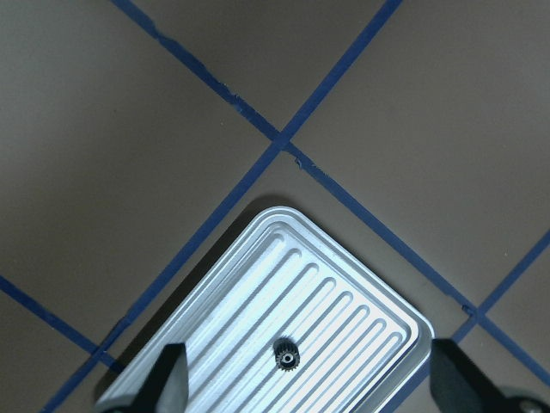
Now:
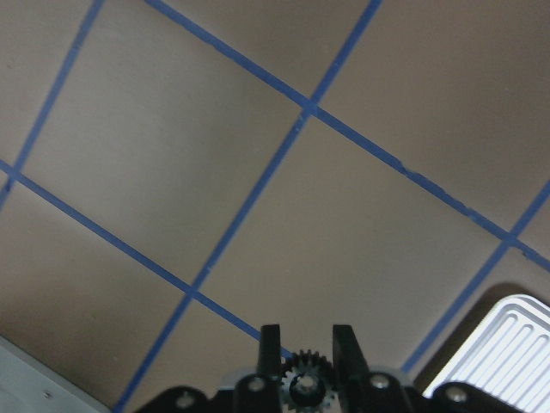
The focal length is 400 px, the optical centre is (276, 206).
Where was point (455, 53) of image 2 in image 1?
out of view
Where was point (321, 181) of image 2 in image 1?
[47, 33]
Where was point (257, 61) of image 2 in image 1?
out of view
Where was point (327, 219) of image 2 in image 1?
[53, 89]
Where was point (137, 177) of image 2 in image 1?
out of view
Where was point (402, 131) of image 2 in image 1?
out of view
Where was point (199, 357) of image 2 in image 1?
out of view
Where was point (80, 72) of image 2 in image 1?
out of view
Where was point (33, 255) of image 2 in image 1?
out of view
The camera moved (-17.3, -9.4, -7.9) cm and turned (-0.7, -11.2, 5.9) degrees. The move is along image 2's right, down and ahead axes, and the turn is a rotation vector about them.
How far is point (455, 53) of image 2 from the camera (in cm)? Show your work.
Same point in image 1: out of view, so can't triangulate
Depth by eye ≈ 37.7 cm
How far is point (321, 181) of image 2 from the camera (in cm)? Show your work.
Same point in image 1: (47, 33)
Lens distortion: small
Corrected for the turn = (47, 33) rotated by (0.7, 11.2, -5.9) degrees = (126, 61)
Parallax in x = 126 - 321 = -195 px
Pixels from centre = 126 - 276 = -150 px
Depth = (focal length * move right - pixels from centre * move ahead) / parallax = (400 * (-17.3) - (-150) * (-7.9)) / (-195) = (-6920 - 1185) / (-195) = -8105 / (-195) = 41.6 cm
